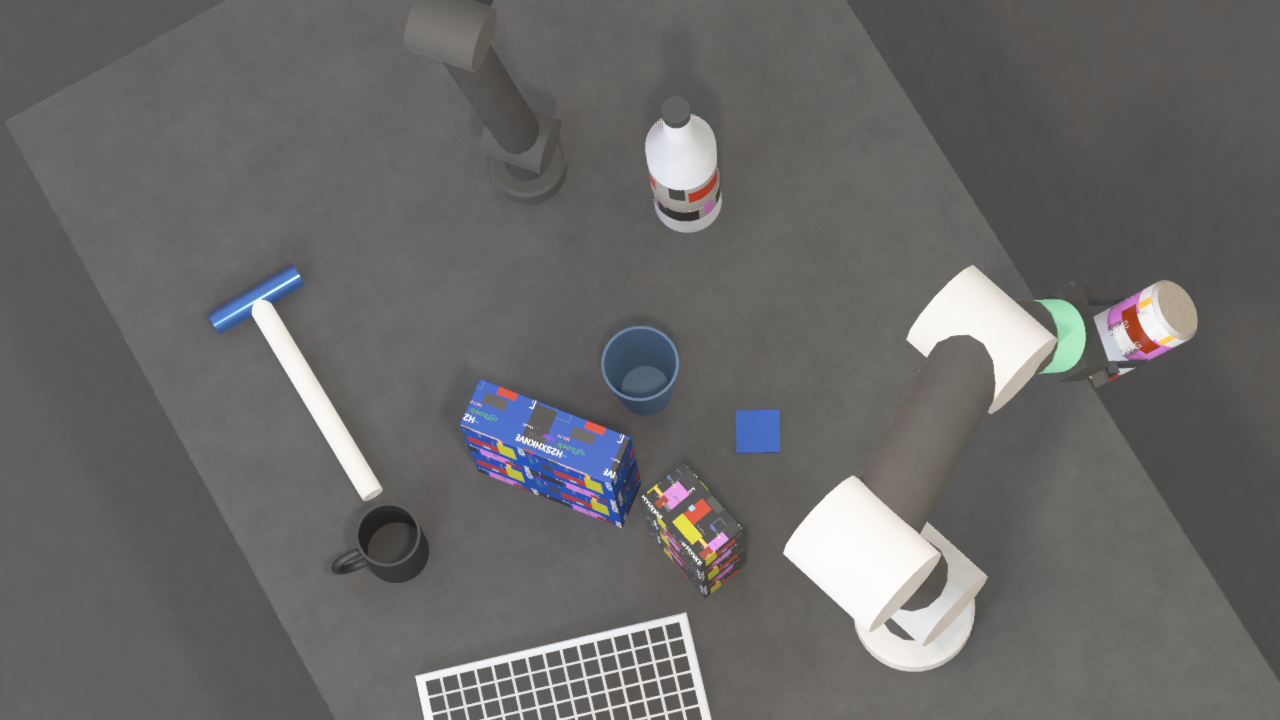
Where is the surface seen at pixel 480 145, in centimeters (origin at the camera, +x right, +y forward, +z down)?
(-17.4, 395.1, -23.4)

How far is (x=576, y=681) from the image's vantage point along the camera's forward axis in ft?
12.79

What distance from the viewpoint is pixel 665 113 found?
12.359ft

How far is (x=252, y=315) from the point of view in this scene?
403.4 cm

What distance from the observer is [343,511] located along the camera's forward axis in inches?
156.73

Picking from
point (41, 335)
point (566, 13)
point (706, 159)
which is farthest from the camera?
point (41, 335)

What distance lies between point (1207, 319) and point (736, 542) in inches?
44.73

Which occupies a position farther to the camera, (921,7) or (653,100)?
(921,7)

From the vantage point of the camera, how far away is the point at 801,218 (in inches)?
159.19

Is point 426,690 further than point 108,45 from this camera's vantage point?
No

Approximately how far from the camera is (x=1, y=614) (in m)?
4.70

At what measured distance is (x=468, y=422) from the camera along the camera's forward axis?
149.19 inches

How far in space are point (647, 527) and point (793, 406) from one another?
21.0 cm

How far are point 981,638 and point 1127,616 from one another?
6.26 inches

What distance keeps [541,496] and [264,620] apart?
822mm

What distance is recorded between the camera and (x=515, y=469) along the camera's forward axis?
3.89 m

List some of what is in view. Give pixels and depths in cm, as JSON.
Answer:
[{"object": "tile", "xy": [758, 431], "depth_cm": 397.6}, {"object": "can", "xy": [1147, 323], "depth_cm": 364.4}]

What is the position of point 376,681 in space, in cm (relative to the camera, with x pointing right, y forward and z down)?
(-28.6, 392.7, 34.9)
